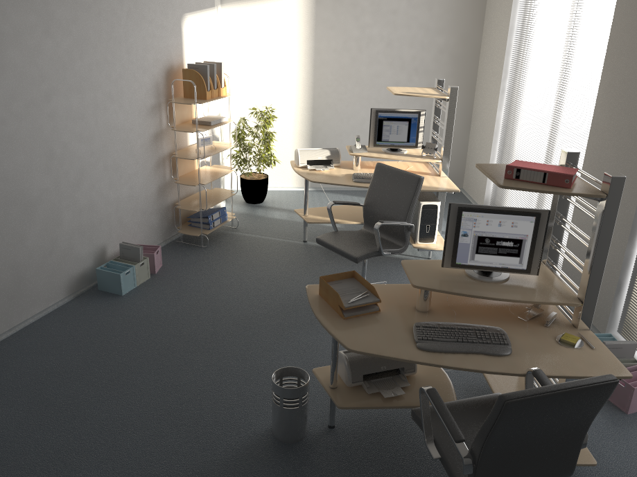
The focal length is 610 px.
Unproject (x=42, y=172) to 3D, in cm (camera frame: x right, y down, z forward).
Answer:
(-199, -47, 441)

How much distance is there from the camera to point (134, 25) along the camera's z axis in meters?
5.06

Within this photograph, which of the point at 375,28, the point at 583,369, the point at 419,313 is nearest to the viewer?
the point at 583,369

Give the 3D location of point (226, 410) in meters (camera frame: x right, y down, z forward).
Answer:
(-0.55, 1.03, 3.66)

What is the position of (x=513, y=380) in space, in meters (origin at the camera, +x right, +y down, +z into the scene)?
(1.21, 0.88, 3.81)

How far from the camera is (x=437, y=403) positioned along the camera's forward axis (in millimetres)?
2547

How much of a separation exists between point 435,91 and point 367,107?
5.46 ft

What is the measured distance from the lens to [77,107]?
4.62 m

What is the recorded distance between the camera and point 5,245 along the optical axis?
4217 millimetres

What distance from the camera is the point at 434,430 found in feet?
8.97

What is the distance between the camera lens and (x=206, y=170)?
612 centimetres

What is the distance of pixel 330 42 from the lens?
23.2 ft

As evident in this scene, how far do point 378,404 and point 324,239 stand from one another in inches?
69.1

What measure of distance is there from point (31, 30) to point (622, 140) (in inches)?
162

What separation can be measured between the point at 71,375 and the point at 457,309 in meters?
2.47

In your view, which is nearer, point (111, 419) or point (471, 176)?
point (111, 419)

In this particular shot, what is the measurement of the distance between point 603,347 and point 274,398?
67.6 inches

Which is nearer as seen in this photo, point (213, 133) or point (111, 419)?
point (111, 419)

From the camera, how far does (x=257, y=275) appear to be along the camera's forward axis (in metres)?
5.38

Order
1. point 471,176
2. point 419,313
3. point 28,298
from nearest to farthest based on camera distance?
point 419,313
point 28,298
point 471,176

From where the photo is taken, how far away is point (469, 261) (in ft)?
11.1

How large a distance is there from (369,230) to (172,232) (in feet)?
6.95
